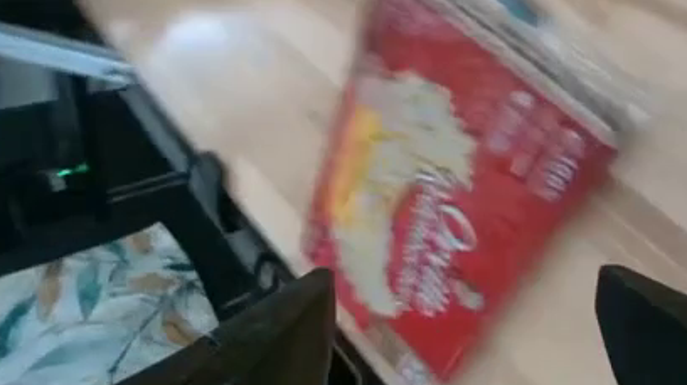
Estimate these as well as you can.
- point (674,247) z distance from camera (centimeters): 14
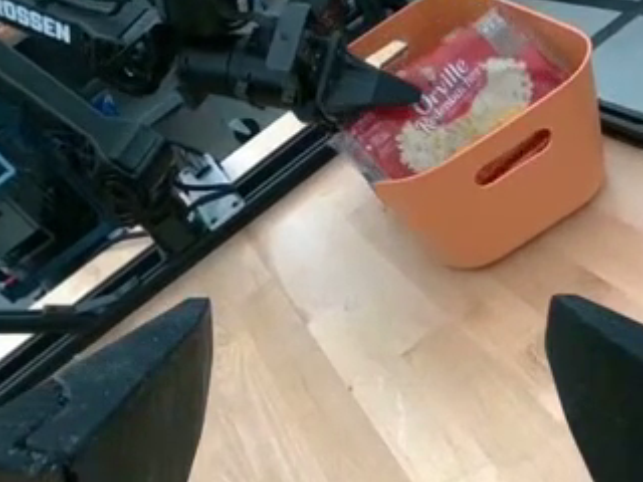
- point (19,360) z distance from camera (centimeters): 75
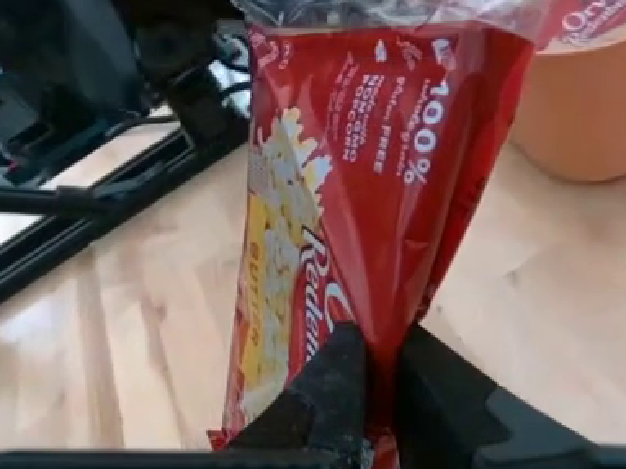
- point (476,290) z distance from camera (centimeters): 34
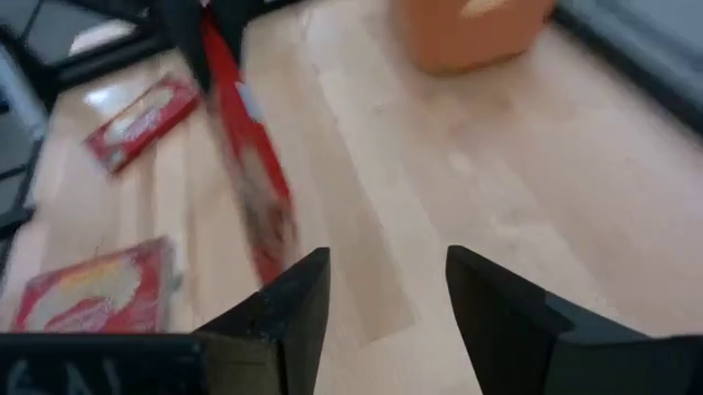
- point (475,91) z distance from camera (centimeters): 41
